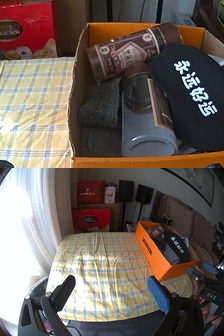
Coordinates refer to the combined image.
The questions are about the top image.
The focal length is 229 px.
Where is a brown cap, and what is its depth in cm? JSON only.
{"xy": [138, 69], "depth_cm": 34.0}
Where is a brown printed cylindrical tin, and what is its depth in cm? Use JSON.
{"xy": [133, 50], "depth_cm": 36.0}
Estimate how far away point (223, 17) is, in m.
0.699
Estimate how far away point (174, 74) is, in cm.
30.6
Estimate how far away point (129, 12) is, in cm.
106.4
